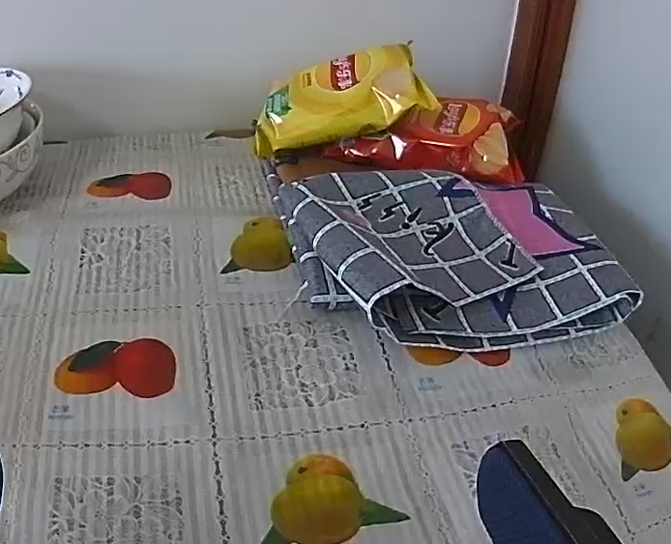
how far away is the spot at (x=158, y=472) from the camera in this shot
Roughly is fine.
0.33m
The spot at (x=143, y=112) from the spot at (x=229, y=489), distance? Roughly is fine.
0.48m
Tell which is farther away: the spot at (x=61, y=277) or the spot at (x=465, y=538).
The spot at (x=61, y=277)
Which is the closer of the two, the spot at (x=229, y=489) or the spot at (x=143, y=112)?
The spot at (x=229, y=489)
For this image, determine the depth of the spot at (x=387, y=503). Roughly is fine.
0.33m
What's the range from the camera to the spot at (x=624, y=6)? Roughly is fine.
0.57m
